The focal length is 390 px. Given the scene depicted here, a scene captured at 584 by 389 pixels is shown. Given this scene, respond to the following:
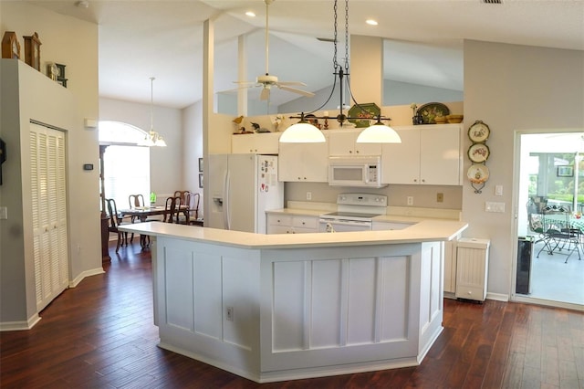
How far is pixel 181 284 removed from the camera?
3.09 meters

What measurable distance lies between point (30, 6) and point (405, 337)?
17.1 ft

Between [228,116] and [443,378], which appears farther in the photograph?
[228,116]

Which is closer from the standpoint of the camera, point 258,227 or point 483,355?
point 483,355

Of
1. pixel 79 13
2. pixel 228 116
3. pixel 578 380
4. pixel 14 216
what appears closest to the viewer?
pixel 578 380

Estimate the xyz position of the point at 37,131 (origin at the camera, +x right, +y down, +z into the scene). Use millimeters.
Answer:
(-2580, -644, 3936)

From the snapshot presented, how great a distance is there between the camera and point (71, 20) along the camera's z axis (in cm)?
486

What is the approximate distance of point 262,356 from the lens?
2703 mm

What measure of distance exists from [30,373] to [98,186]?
3032 mm

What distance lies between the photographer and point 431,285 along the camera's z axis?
3.20 m

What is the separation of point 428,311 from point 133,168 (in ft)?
23.2

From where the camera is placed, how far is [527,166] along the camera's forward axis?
438 cm

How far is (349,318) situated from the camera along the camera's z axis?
2828 millimetres

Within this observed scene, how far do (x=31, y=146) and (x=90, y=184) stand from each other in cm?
155

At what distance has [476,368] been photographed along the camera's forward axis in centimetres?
290

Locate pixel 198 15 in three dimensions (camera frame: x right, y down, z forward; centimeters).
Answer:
(-127, -243, 525)

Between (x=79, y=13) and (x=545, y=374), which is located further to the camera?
(x=79, y=13)

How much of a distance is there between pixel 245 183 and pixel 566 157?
12.8 feet

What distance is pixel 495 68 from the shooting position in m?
4.32

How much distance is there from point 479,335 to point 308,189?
3.26 m

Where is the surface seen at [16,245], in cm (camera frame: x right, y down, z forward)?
(-255, 47, 359)

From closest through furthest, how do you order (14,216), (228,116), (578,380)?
(578,380)
(14,216)
(228,116)

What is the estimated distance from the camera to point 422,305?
9.82ft
